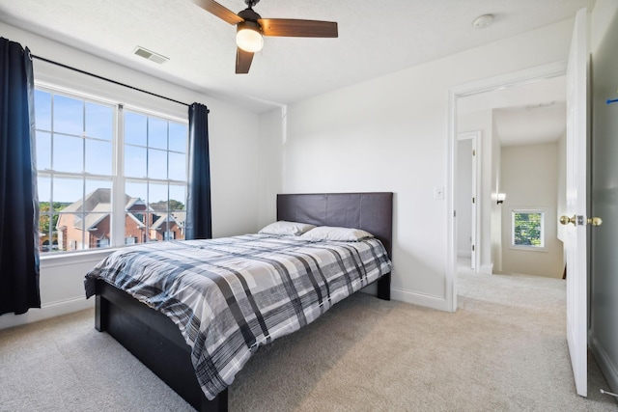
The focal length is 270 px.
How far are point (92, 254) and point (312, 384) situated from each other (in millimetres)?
2535

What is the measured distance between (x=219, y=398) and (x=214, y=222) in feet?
9.01

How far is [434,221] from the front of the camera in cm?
272

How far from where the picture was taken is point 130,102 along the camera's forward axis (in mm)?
2949

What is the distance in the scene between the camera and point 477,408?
1.35m

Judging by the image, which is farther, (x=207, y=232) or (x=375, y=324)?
(x=207, y=232)

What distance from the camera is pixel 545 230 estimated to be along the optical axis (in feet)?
21.2

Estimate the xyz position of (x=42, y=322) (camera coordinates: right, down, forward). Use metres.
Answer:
(-2.31, 1.01, 2.34)

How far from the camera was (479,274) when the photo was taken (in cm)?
402

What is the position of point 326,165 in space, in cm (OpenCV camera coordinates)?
(23, -53, 353)

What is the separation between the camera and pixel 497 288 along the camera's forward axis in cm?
333

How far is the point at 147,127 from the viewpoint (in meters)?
3.19

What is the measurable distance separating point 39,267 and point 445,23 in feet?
13.1

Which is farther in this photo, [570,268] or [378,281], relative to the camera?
[378,281]

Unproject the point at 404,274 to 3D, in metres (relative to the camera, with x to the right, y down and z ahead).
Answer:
(1.02, 0.73, 2.89)

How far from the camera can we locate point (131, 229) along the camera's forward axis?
305cm

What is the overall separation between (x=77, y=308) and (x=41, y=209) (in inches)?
38.9

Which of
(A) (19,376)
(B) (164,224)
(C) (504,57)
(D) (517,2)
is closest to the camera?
(A) (19,376)

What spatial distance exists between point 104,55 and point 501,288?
507 centimetres

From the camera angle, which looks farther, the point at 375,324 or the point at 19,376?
the point at 375,324

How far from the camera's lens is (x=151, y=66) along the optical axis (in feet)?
9.42

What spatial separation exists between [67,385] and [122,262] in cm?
73

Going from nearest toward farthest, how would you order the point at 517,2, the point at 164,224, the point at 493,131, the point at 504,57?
the point at 517,2, the point at 504,57, the point at 164,224, the point at 493,131
